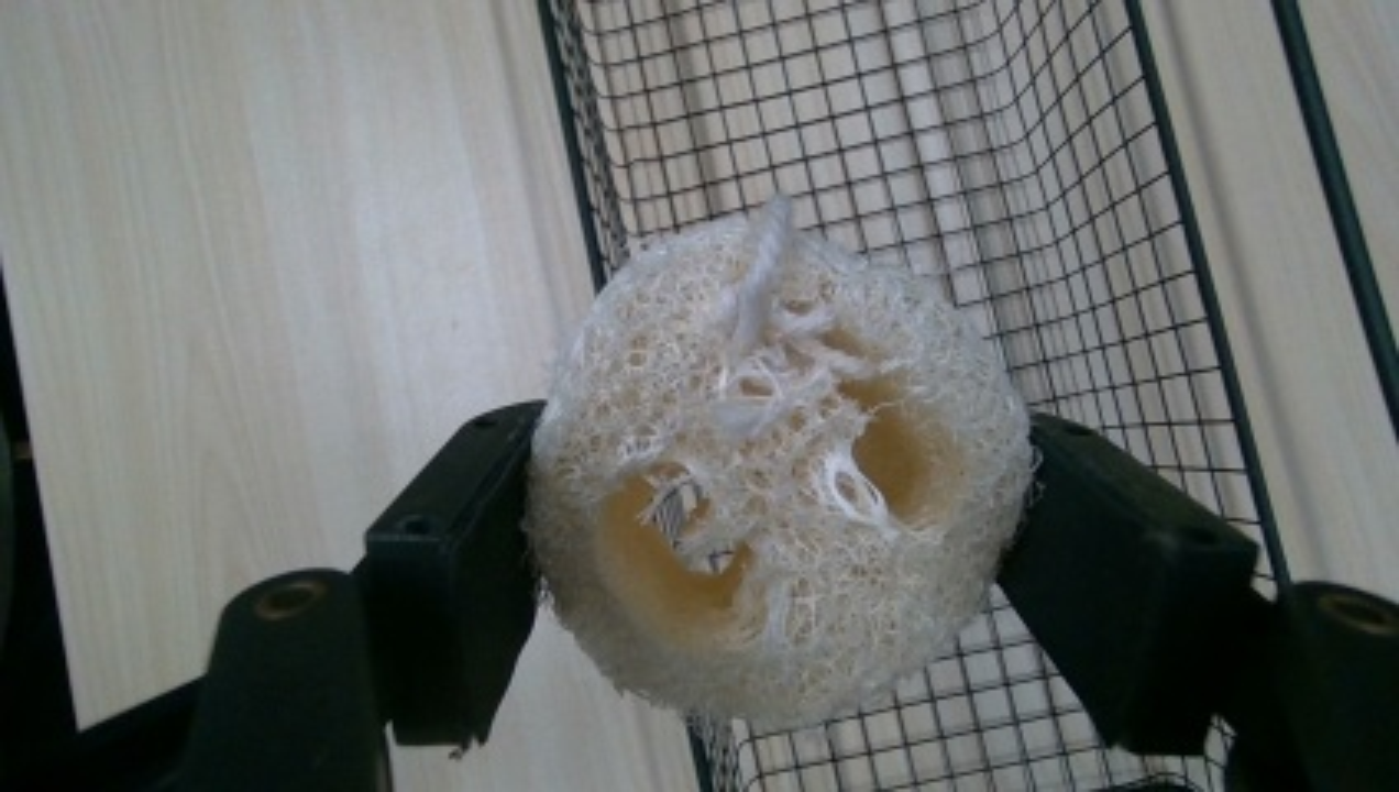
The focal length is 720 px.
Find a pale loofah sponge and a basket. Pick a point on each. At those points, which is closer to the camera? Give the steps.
Pale loofah sponge: at (780, 476), depth ≈ 7.0 cm
Basket: at (955, 123), depth ≈ 25.5 cm
Depths: 7.0 < 25.5
Closer to the camera: pale loofah sponge
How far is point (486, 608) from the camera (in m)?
0.07
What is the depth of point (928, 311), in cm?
6.9
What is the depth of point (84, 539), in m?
0.27
